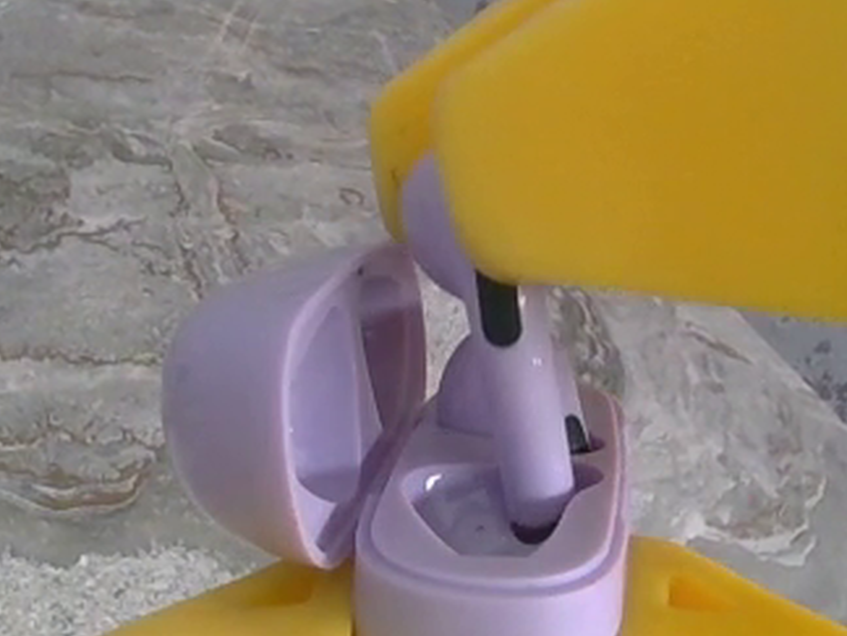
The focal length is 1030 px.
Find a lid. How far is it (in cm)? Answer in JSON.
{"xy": [294, 365], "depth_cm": 7.3}
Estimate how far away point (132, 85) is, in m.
0.441
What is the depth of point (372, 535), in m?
0.074
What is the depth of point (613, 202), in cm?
7.0
